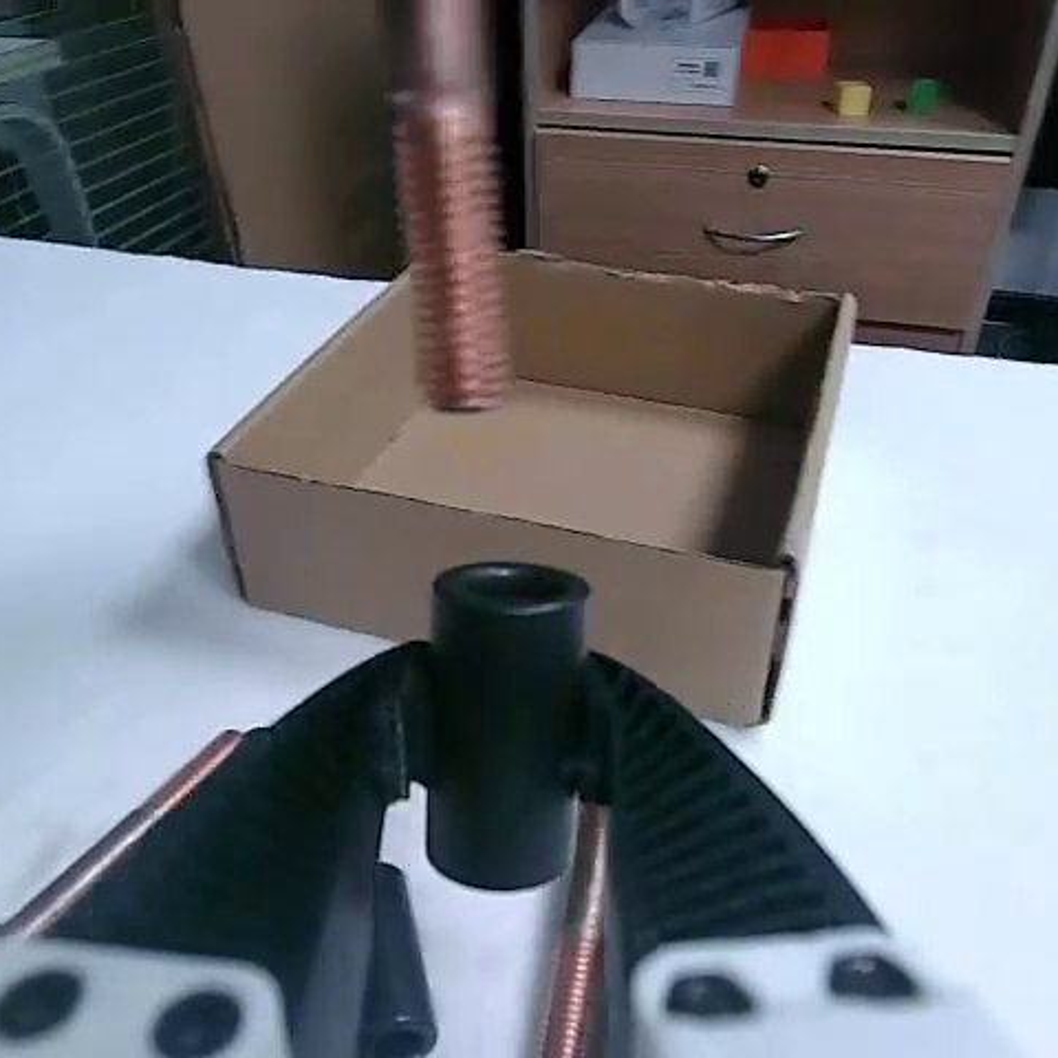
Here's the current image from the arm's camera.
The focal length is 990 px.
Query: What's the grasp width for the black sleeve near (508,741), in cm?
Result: Close to 1.8 cm.
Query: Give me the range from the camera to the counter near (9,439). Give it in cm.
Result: The camera is 36.7 cm from the counter near (9,439).
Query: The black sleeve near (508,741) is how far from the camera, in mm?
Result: That's 125 mm.
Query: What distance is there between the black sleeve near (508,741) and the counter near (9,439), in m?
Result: 0.313 m
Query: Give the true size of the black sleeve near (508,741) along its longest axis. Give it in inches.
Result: Roughly 1.7 in.
